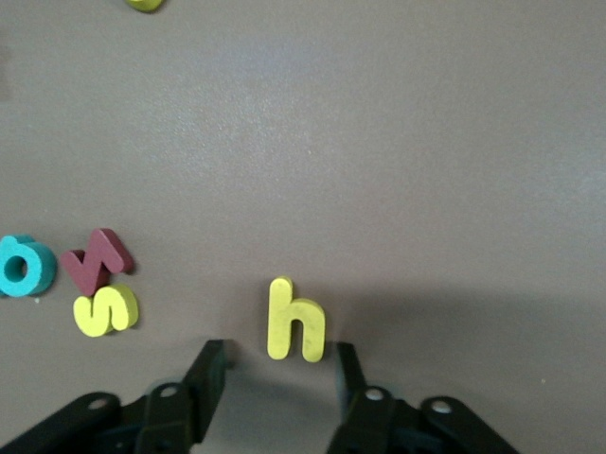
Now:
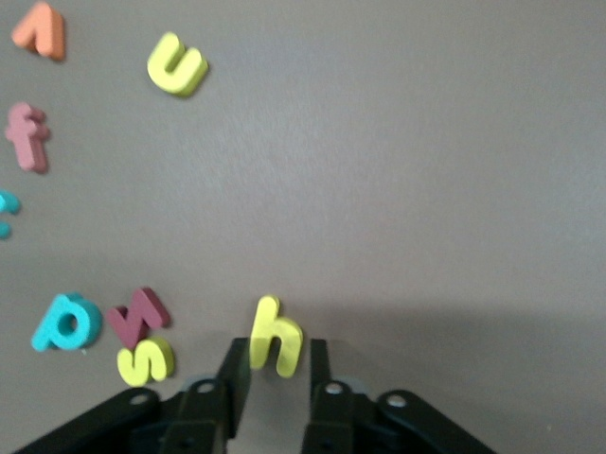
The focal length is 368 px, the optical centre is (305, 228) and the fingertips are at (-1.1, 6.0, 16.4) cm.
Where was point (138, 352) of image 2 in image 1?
[97, 300]
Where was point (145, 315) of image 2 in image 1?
[105, 258]
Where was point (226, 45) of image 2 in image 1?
out of view
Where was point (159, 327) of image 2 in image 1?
[121, 273]
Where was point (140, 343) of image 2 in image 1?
[100, 290]
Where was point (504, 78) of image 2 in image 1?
out of view
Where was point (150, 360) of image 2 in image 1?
[110, 309]
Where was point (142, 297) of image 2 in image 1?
[101, 238]
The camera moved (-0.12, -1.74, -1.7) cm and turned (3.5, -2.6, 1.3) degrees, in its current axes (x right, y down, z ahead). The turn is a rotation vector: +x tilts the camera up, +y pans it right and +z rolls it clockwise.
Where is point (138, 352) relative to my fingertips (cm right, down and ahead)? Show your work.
Match in image 1: (97, 300)
Lens distortion: small
With the camera's turn undone = (97, 300) rotated by (-3.5, 2.6, -1.3) degrees = (118, 326)
Disparity in y = 326 − 352 = -26 px
Pixels from centre = 326 − 228 = 98 px
Depth = (focal length × move down − pixels from centre × move ahead) ÷ disparity = (368 × (-1.74) − 98 × (-1.7)) ÷ (-26) = (-640.32 − (-166.6)) ÷ (-26) = -473.72 ÷ (-26) = 18.2 cm
Right of the camera = (x − centre x) × depth ÷ focal length = (138 − 305) × 18.2 ÷ 368 = -8.3 cm
Down from the camera = (y − centre y) × depth ÷ focal length = (352 − 228) × 18.2 ÷ 368 = 6.1 cm
From the fingertips = (right, down, depth) − fingertips = (-8.3, 6.1, 18.2) − (-1.1, 6.0, 16.4) = (-7.2, 0.1, 1.8) cm
Is that point where the fingertips would close? no
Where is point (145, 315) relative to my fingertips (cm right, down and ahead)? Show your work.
Match in image 1: (105, 258)
Lens distortion: small
With the camera's turn undone = (105, 258) rotated by (-3.5, 2.6, -1.3) degrees = (126, 284)
Disparity in y = 284 − 315 = -31 px
Pixels from centre = 284 − 228 = 56 px
Depth = (focal length × move down − pixels from centre × move ahead) ÷ disparity = (368 × (-1.74) − 56 × (-1.7)) ÷ (-31) = (-640.32 − (-95.2)) ÷ (-31) = -545.12 ÷ (-31) = 17.6 cm
Right of the camera = (x − centre x) × depth ÷ focal length = (145 − 305) × 17.6 ÷ 368 = -7.7 cm
Down from the camera = (y − centre y) × depth ÷ focal length = (315 − 228) × 17.6 ÷ 368 = 4.2 cm
From the fingertips = (right, down, depth) − fingertips = (-7.7, 4.2, 17.6) − (-1.1, 6.0, 16.4) = (-6.6, -1.8, 1.2) cm
Is that point where the fingertips would close? no
